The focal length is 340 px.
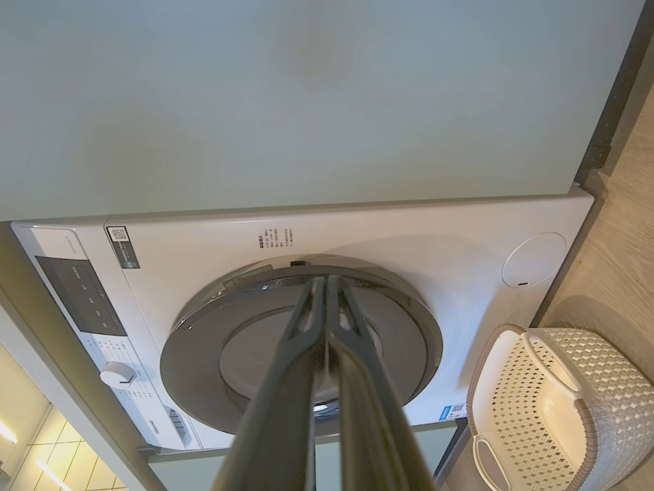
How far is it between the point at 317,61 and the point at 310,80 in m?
0.019

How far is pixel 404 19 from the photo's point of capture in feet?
1.075

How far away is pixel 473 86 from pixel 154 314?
51.7 centimetres

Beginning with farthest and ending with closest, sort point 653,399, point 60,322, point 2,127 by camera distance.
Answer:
point 60,322 > point 653,399 > point 2,127

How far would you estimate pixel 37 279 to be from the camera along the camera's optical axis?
0.431 m

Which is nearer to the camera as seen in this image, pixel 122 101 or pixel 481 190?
pixel 122 101

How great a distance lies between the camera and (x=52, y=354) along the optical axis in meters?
0.487

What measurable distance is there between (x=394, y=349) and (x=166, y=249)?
1.275 feet

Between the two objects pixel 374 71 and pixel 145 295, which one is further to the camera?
pixel 145 295

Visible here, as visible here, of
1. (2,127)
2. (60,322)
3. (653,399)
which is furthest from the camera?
(60,322)

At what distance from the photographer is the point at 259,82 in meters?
0.343

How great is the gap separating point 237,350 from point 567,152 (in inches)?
22.36

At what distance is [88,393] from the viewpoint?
57.0 centimetres

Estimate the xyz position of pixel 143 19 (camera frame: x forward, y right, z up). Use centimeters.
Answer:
(29.7, -16.9, 20.8)

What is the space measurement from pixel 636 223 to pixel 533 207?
14.1 cm

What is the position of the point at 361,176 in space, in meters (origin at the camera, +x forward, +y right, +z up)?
(0.416, 0.042, 0.086)

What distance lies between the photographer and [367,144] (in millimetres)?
394

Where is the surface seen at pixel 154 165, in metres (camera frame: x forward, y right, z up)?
(0.370, -0.194, 0.090)

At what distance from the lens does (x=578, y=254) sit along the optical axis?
55.3 cm

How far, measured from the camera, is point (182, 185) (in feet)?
1.273

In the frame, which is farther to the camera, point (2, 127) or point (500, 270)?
point (500, 270)

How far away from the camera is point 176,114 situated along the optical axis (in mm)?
347

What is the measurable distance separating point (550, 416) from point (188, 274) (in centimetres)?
70.6
